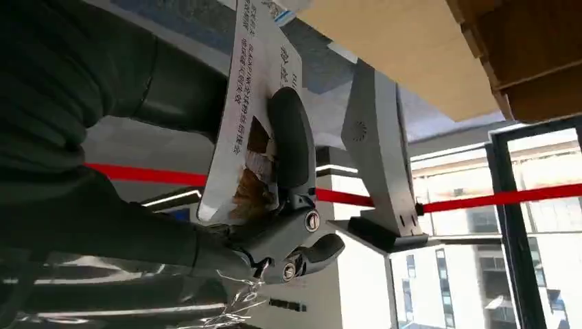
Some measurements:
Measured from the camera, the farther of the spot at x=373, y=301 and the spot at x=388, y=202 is the spot at x=373, y=301.
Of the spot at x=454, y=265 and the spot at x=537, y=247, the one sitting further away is the spot at x=454, y=265.
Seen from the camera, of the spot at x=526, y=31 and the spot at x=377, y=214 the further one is the spot at x=377, y=214.
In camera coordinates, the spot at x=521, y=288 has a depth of 8.5ft.
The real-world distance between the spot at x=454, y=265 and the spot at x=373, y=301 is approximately 3.0ft.
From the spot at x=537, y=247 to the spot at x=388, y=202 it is 7.8ft.
